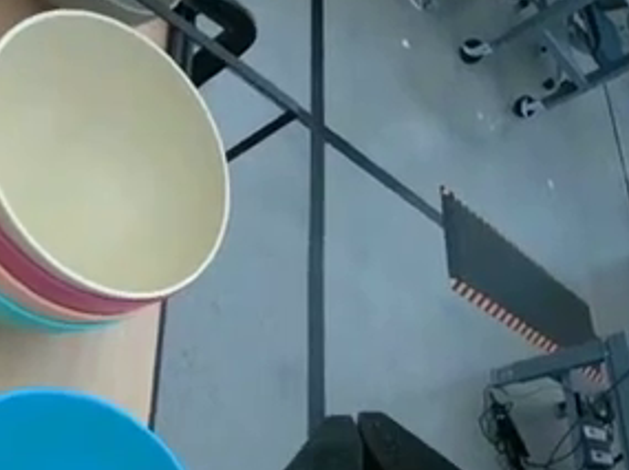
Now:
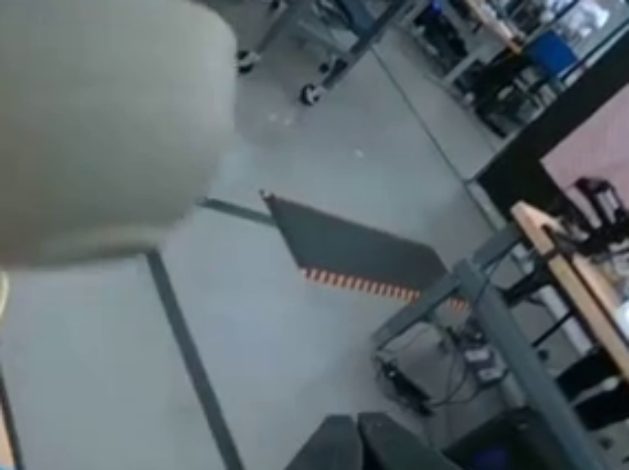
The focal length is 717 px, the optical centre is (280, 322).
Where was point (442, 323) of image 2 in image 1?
[572, 387]
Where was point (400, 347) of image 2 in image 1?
[519, 394]
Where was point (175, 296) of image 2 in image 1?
[321, 260]
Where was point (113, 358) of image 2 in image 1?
[243, 298]
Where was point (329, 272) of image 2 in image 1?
[477, 292]
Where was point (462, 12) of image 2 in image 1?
out of view
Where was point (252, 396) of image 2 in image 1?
[358, 385]
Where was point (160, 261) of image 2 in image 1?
[321, 209]
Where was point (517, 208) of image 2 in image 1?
out of view
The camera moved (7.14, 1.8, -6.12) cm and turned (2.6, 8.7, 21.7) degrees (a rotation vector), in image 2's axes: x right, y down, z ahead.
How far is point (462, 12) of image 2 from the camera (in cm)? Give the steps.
Same point in image 1: out of view, so can't triangulate
Estimated depth ≈ 640.9 cm
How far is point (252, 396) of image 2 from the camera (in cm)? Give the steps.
Same point in image 1: (358, 385)
Lens distortion: small
Corrected for the turn = (358, 385) rotated by (-2.6, -8.7, -21.7) degrees = (275, 404)
Parallax in x = 275 - 252 = 23 px
Pixels from centre = 275 - 280 = -5 px
Depth = (focal length · move right - pixels from centre · move ahead) / parallax = (717 · 7.14 - (-5) · (-6.12)) / 23 = (5119.38 - 30.6) / 23 = 5088.78 / 23 = 221.3 cm
